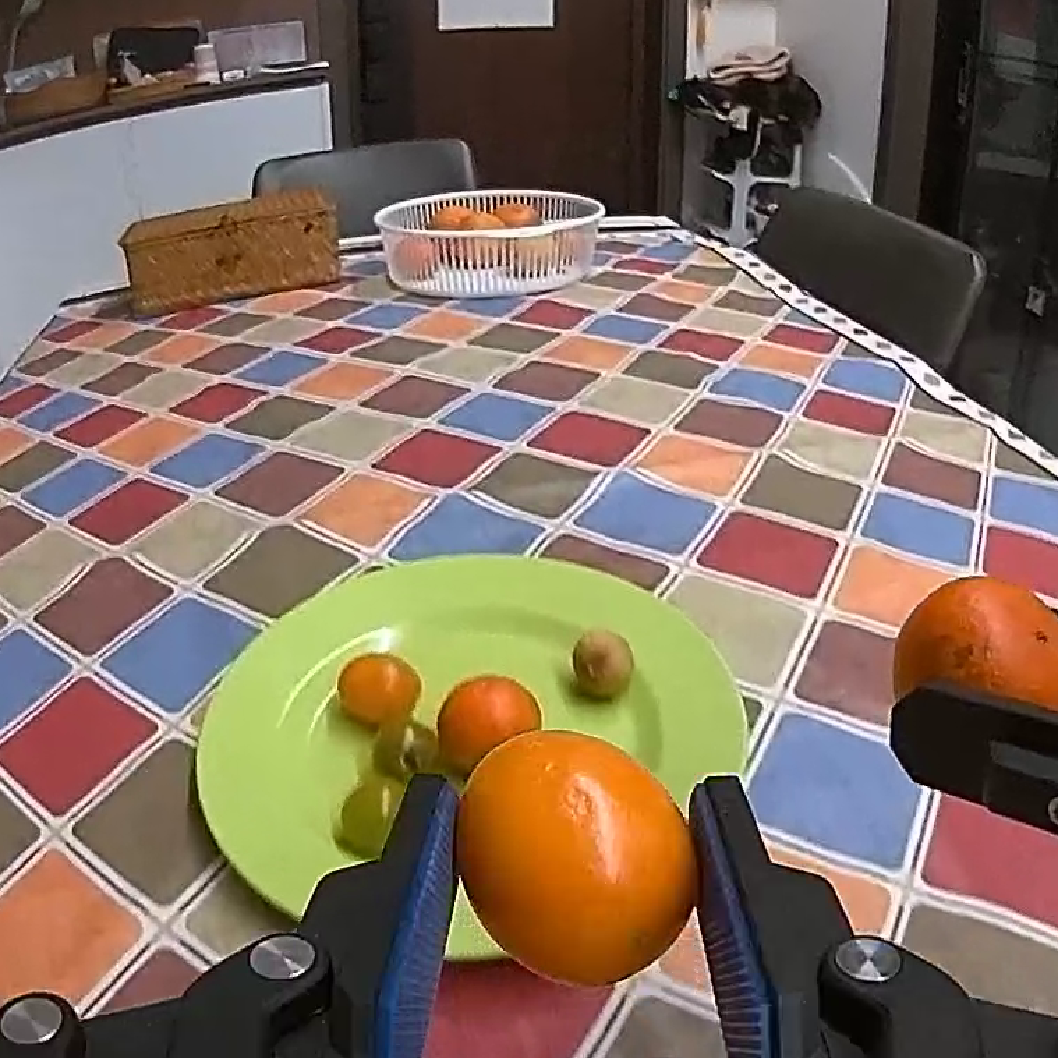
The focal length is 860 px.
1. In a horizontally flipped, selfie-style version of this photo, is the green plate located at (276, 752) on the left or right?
right
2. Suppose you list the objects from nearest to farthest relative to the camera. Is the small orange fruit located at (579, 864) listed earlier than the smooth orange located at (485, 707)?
yes
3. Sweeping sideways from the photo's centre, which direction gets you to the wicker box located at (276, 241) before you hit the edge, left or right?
left
